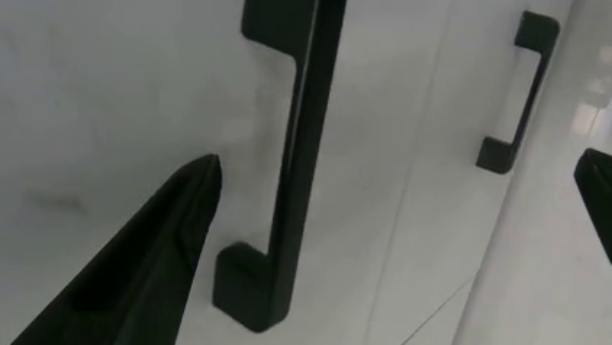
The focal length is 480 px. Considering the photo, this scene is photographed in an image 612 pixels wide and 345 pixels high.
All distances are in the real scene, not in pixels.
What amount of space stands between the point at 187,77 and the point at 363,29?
0.290 feet

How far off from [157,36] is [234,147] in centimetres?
4.5

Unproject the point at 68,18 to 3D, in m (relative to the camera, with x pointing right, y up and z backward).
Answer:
(-0.054, 0.035, -0.117)

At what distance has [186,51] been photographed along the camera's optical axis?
142 mm

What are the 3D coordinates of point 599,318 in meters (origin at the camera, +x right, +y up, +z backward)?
(0.315, -0.157, -0.463)

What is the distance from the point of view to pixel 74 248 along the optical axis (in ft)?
0.442

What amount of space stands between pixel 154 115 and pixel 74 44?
28mm

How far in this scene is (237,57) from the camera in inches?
6.12

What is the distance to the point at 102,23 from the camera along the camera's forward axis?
12.2 centimetres

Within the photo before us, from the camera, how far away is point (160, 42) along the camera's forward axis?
0.442 ft

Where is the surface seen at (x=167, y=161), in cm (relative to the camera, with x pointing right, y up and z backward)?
(-4.1, 0.3, -14.8)

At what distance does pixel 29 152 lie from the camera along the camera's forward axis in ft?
0.391

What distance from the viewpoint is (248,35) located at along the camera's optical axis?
0.150 metres

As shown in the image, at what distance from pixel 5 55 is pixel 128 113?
0.102 ft

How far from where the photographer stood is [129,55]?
13.0 cm

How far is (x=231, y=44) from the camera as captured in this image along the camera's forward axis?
0.498 ft

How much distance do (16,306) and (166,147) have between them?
0.056m
